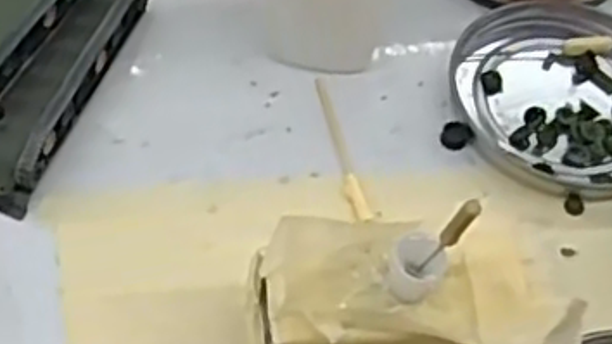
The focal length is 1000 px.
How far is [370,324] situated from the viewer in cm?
26.9

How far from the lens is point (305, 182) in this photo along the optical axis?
1.079ft

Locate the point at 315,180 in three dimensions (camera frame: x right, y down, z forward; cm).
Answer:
(0.3, 0.3, 33.0)

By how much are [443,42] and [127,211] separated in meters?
0.13

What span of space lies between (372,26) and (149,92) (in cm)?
8.0

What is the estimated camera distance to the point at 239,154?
33.4 centimetres

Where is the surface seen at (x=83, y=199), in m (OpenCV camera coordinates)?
(-0.071, 0.009, 0.317)

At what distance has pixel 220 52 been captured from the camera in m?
0.36

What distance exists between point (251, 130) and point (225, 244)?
0.05 metres

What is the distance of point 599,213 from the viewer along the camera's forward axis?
338 mm

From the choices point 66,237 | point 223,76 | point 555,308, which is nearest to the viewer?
point 555,308

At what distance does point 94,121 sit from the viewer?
0.33 metres

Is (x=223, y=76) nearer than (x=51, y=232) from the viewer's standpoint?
No

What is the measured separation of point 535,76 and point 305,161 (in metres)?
0.09

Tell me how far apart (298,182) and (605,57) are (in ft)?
0.41

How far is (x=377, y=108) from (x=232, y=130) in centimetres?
5.1

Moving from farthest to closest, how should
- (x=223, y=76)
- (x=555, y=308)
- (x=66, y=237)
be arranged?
(x=223, y=76) → (x=66, y=237) → (x=555, y=308)

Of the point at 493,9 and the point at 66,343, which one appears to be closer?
the point at 66,343

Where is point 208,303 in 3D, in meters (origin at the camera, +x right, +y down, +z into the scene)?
(-0.030, 0.039, 0.302)

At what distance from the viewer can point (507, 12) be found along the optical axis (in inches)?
14.65

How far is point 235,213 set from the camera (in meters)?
0.32

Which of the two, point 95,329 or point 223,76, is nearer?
point 95,329

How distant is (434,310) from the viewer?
10.76 inches
